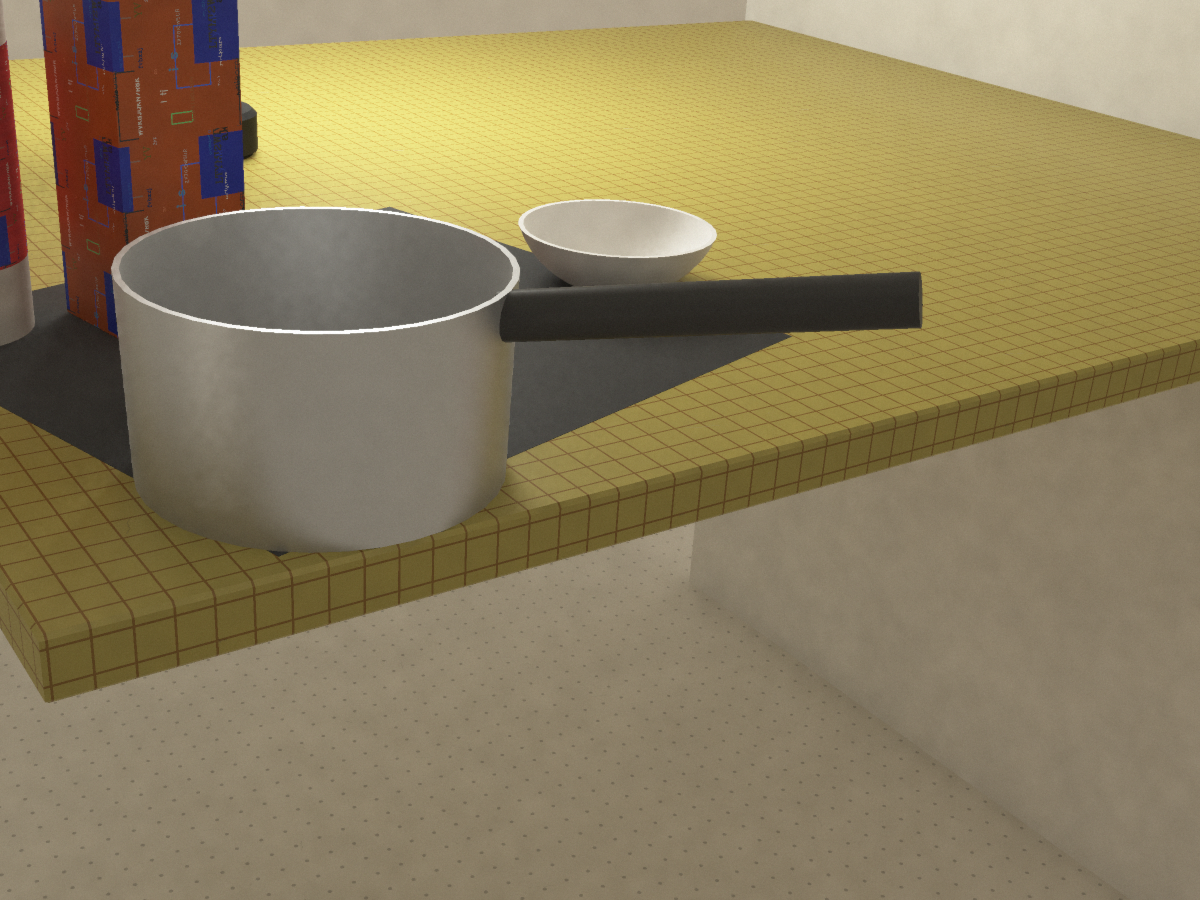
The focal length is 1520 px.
Could you work out the distance between the bowl at (617,238) and the spot at pixel (675,309) (centimetres)?
38.7
quick q: the bowl at (617,238) farther from cam than the spot at pixel (701,713)?
Nope.
How far away does the spot at pixel (1191,839) sit from the point where this was shot (centimetres)?
160.3
